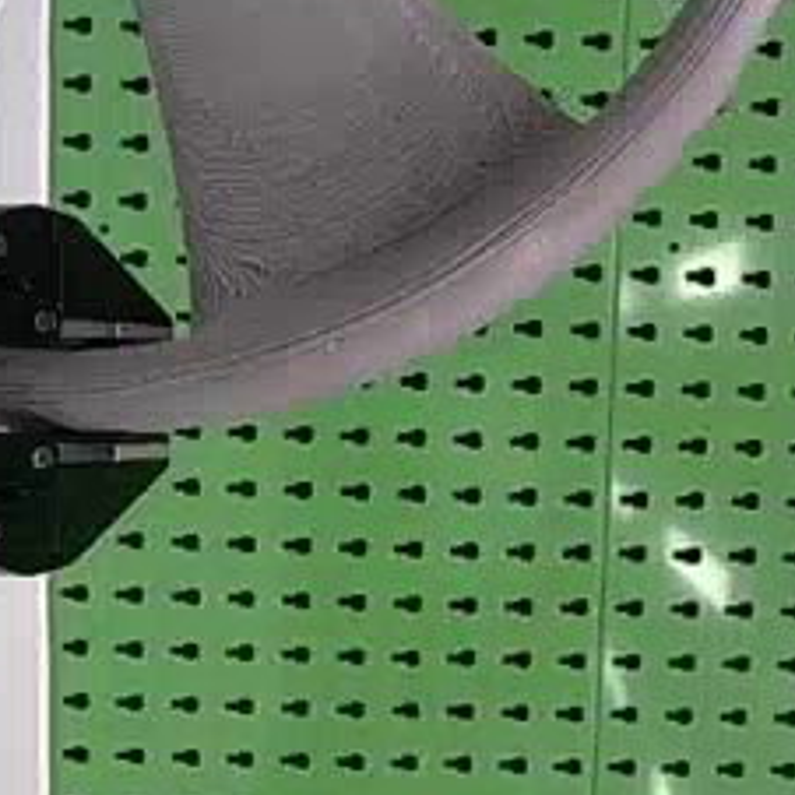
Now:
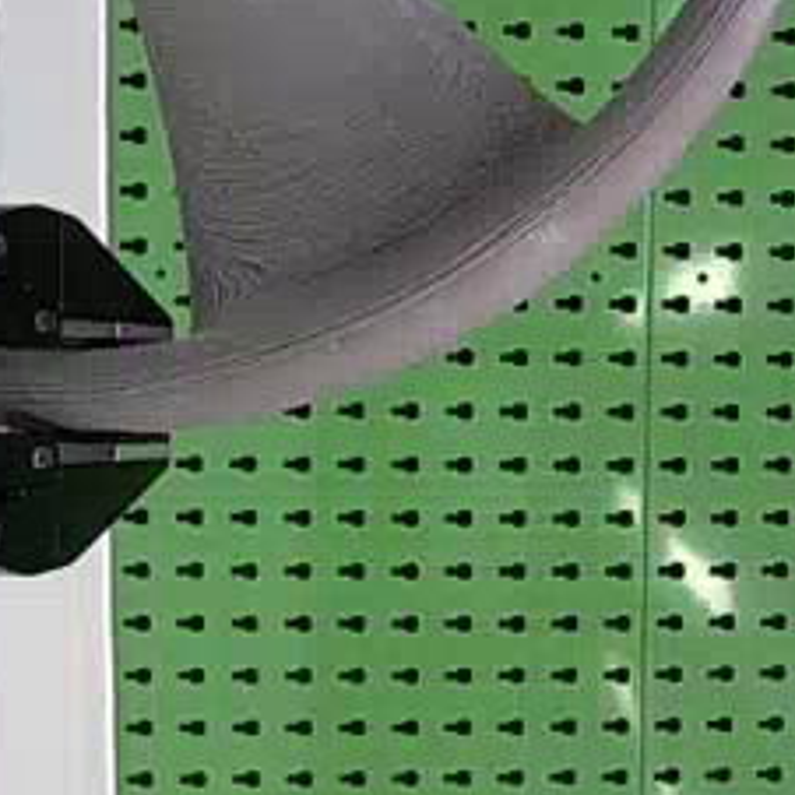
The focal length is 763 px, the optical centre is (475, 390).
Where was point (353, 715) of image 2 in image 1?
[299, 696]
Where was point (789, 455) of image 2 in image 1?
[762, 437]
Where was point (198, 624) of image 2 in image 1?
[141, 597]
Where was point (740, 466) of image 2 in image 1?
[709, 447]
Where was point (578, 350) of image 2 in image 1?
[541, 320]
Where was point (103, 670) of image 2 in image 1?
[40, 641]
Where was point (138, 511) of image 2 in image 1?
hidden
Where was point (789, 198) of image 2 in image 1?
[769, 166]
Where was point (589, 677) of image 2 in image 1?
[545, 663]
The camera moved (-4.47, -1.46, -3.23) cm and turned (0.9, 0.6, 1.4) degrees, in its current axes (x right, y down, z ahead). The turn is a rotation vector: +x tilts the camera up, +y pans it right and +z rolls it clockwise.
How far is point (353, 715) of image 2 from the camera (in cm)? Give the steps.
Same point in image 1: (299, 696)
Lens distortion: small
Corrected for the turn = (299, 696) rotated by (-0.9, -0.6, -1.4) degrees = (297, 715)
Parallax in x = 297 - 353 = -56 px
Pixels from centre = 297 - 475 = -178 px
Depth = (focal length * move right - pixels from centre * move ahead) / parallax = (763 * (-4.47) - (-178) * (-3.23)) / (-56) = (-3410.61 - 574.94) / (-56) = -3985.55 / (-56) = 71.2 cm
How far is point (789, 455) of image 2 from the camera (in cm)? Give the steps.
Same point in image 1: (762, 437)
Lens distortion: small
Corrected for the turn = (762, 437) rotated by (-0.9, -0.6, -1.4) degrees = (754, 442)
Parallax in x = 754 - 789 = -35 px
Pixels from centre = 754 - 475 = 279 px
Depth = (focal length * move right - pixels from centre * move ahead) / parallax = (763 * (-4.47) - 279 * (-3.23)) / (-35) = (-3410.61 - (-901.17)) / (-35) = -2509.44 / (-35) = 71.7 cm
